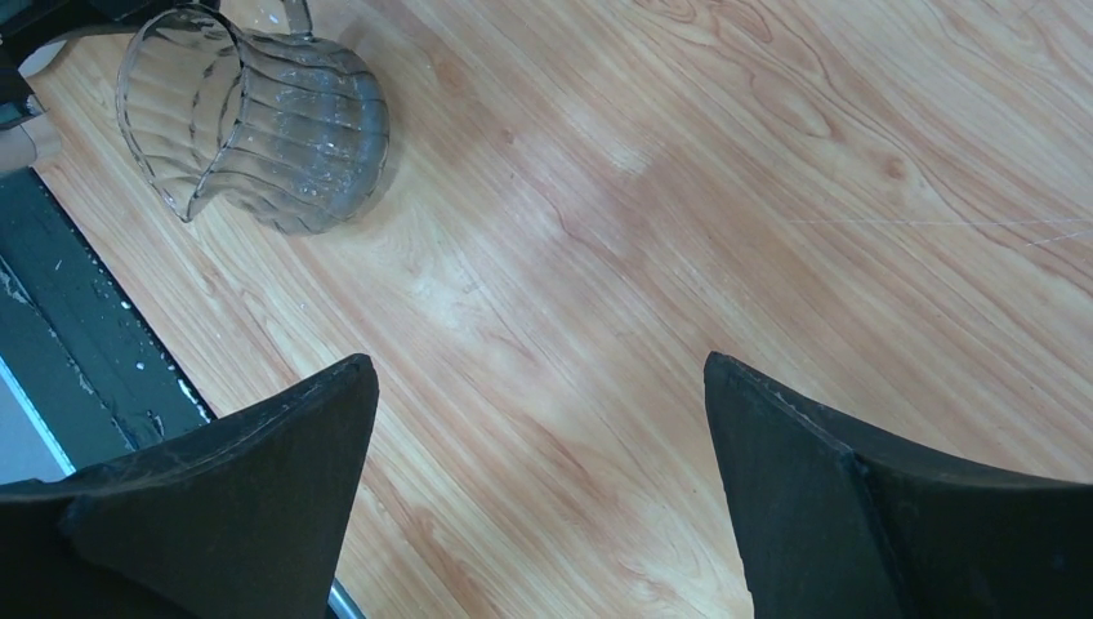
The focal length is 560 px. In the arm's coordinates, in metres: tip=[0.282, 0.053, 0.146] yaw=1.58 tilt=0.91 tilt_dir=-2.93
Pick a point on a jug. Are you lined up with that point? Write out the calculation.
Jug: at (251, 108)
Where the gripper would land, going straight down: (601, 343)
Error right in the image ≈ -0.144 m
Error up in the image ≈ 0.109 m
Image right, in the arm's axes = (cos(yaw), sin(yaw)) = (cos(1.58), sin(1.58)) = (-0.009, 1.000)
Image up, in the arm's axes = (-sin(yaw), cos(yaw)) = (-1.000, -0.009)
Move = error right × image right + error up × image up = -0.144 × (-0.009, 1.000) + 0.109 × (-1.000, -0.009) = (-0.108, -0.145) m
Goal = tip + move = (0.282, 0.053) + (-0.108, -0.145) = (0.174, -0.092) m
Distance to move = √((-0.108)² + (-0.145)²) = 0.181 m
Lined up (within 0.02 m)? 0.181 ≥ 0.02, so no
